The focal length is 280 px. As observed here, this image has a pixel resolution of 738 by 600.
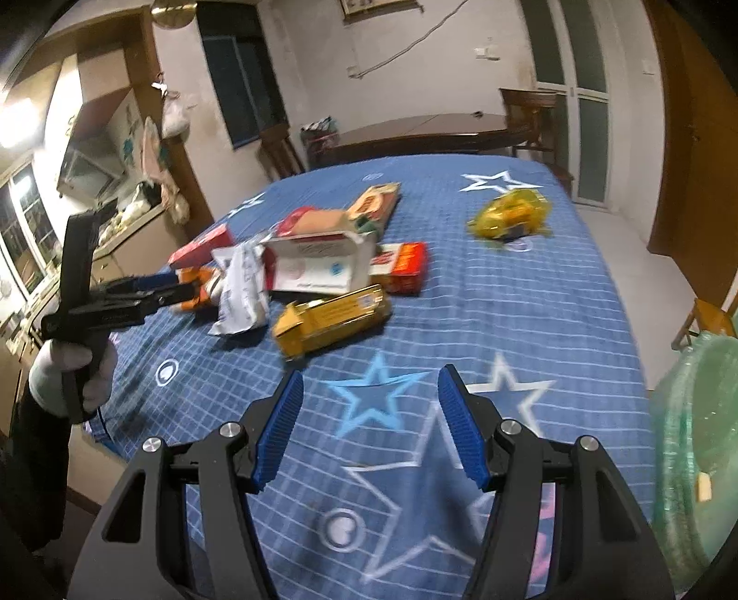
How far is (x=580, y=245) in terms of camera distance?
26.1cm

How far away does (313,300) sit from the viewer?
26.2cm

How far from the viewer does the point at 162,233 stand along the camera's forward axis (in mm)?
1336

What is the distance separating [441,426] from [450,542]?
7.4cm

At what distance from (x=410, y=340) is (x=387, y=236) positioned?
0.181m

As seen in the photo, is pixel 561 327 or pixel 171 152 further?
pixel 171 152

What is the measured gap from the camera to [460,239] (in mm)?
314

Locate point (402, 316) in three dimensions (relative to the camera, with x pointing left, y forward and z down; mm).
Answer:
(-26, 242, 10)

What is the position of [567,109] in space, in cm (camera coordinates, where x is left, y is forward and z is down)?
(-145.4, 134.3, -146.1)

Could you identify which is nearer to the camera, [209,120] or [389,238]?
[389,238]

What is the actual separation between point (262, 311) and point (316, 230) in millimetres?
95

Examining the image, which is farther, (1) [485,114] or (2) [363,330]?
(1) [485,114]

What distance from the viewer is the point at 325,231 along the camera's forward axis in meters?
0.246

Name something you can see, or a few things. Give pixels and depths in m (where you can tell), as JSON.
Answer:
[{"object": "yellow wrapper", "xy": [512, 215], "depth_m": 0.281}, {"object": "green-lined bin", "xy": [697, 439]}, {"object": "gold box", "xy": [335, 321], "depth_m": 0.220}]

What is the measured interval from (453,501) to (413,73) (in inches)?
92.55

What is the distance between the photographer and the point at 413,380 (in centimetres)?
19.2

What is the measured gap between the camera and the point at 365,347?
0.225 meters

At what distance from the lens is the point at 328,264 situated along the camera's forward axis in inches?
10.04
